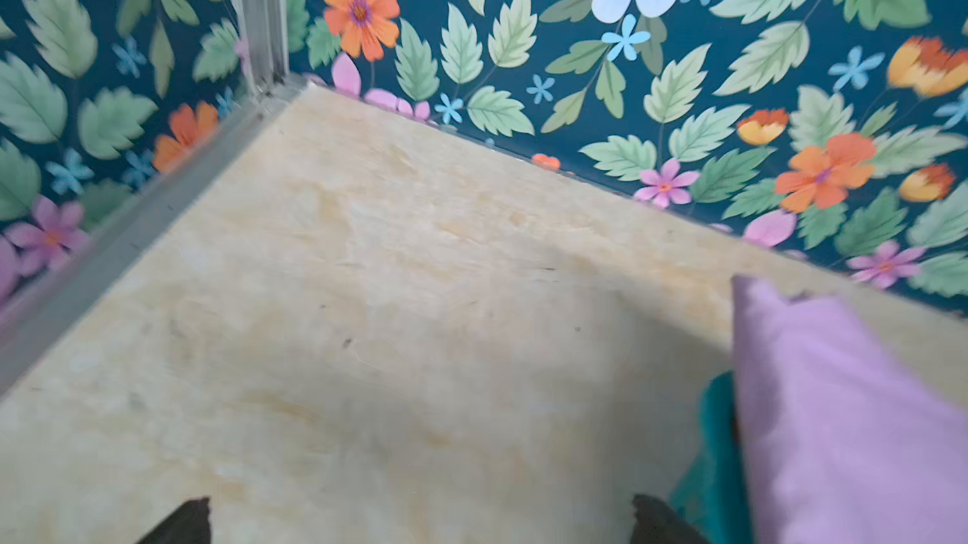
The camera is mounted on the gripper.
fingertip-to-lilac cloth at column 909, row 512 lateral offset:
right: 17.0cm
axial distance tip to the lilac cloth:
3.8cm
